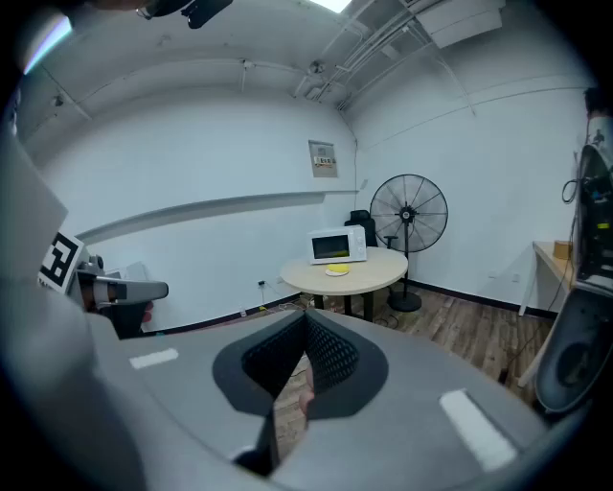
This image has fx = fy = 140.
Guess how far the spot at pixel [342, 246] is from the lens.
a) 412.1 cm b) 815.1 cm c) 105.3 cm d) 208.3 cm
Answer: c) 105.3 cm
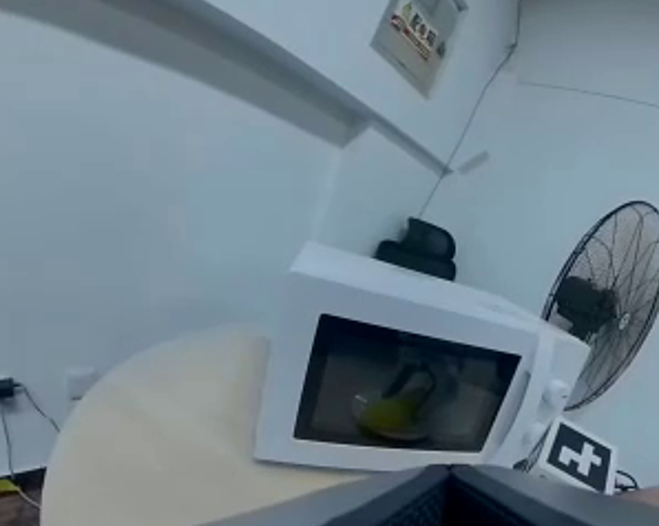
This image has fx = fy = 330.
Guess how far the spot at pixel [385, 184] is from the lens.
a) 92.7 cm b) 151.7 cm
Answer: b) 151.7 cm
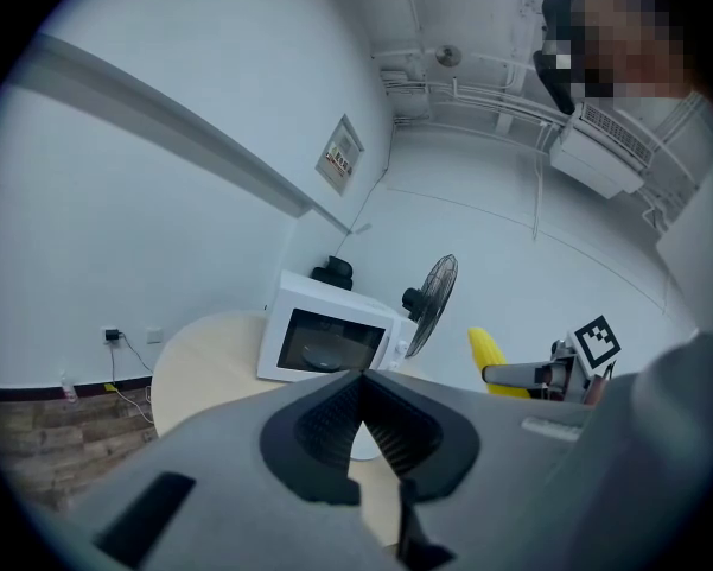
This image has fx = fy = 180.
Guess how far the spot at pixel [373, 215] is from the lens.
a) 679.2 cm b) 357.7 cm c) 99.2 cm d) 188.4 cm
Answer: d) 188.4 cm
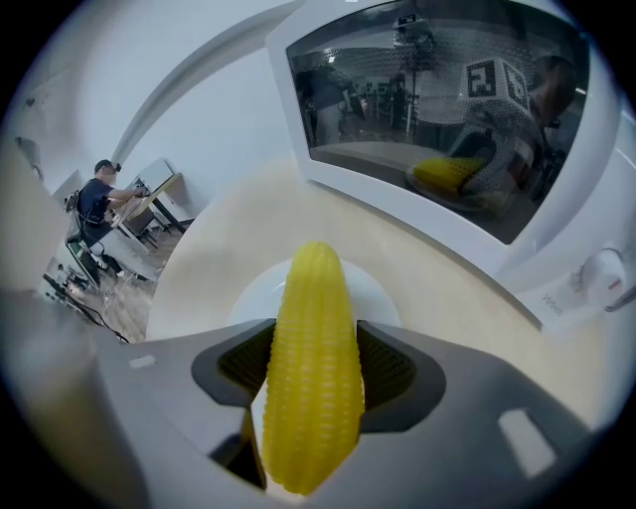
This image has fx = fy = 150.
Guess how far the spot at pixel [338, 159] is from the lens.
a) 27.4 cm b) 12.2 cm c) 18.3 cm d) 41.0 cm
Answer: c) 18.3 cm
